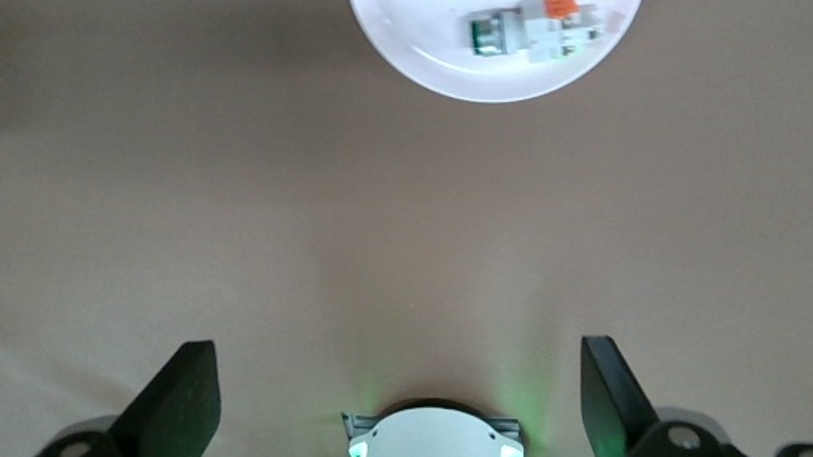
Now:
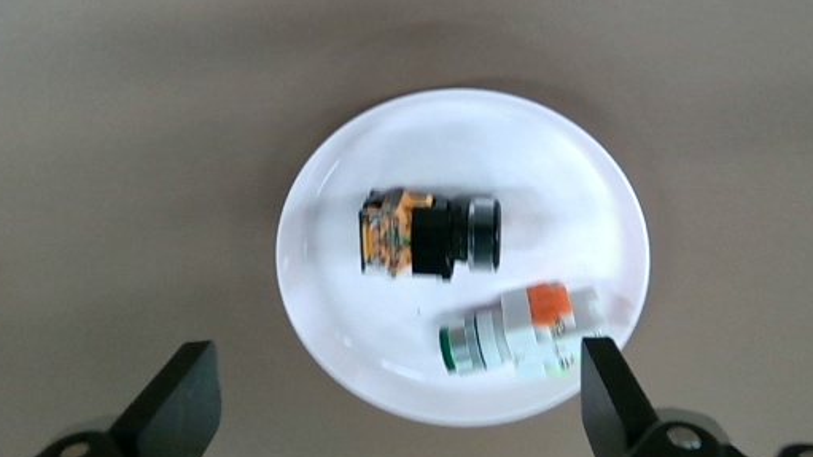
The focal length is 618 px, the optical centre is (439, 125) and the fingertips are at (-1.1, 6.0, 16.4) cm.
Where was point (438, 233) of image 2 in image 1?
out of view
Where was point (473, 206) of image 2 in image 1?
out of view
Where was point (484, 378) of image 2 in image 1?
[502, 61]
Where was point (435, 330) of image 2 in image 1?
[464, 25]
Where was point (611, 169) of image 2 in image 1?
out of view
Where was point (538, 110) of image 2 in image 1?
out of view
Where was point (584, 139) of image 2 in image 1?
out of view
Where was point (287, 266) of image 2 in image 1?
out of view
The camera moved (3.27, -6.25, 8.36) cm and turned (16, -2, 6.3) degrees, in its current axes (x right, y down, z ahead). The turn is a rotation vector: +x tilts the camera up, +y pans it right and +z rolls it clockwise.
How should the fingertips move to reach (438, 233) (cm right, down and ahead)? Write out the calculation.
In image 1: out of view, so can't triangulate
Estimated depth ≈ 28.7 cm
Right of the camera = (x − centre x) × depth / focal length = (438 − 439) × 28.7 / 618 = 0.0 cm
Down from the camera = (y − centre y) × depth / focal length = (233 − 125) × 28.7 / 618 = 5.0 cm
From the fingertips = (right, down, depth) − fingertips = (0.0, 5.0, 28.7) − (-1.1, 6.0, 16.4) = (1.1, -1.0, 12.3) cm
If I closed now, would that point be between the fingertips? no
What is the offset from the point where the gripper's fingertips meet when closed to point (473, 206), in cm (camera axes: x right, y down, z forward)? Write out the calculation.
In image 1: out of view, so can't triangulate
Estimated depth ≈ 29.7 cm
Right of the camera = (x − centre x) × depth / focal length = (473 − 439) × 29.7 / 618 = 1.6 cm
Down from the camera = (y − centre y) × depth / focal length = (206 − 125) × 29.7 / 618 = 3.9 cm
From the fingertips = (right, down, depth) − fingertips = (1.6, 3.9, 29.7) − (-1.1, 6.0, 16.4) = (2.7, -2.1, 13.3) cm
If I closed now, would that point be between the fingertips? no
